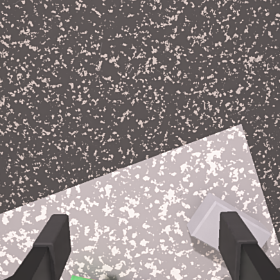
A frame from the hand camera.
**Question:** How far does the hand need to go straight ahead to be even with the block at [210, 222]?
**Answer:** 44 millimeters.

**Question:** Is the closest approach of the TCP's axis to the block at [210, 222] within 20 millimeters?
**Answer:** No.

